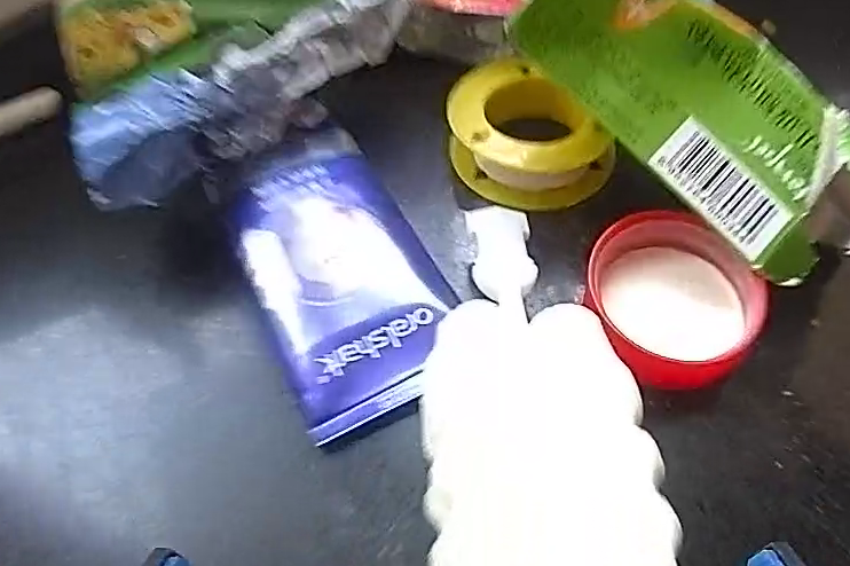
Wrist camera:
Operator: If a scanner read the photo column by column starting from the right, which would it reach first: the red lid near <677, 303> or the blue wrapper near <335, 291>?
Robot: The red lid.
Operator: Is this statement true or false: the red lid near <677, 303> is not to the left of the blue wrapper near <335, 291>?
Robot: True.
